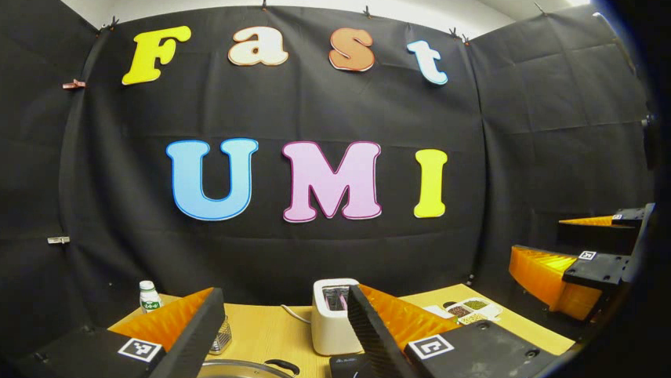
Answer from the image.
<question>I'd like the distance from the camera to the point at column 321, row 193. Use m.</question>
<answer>The depth is 0.868 m.</answer>
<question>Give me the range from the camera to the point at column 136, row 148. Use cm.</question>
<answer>It's 69.5 cm away.</answer>
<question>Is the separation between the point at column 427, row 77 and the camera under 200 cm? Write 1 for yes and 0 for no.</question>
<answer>1</answer>
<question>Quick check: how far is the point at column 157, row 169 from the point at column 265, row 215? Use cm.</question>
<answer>About 43.8 cm, straight-line.</answer>
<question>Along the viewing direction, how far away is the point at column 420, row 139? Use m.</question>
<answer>That's 0.942 m.</answer>
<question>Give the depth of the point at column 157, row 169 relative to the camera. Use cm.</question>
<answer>The point at column 157, row 169 sits about 72.3 cm away.</answer>
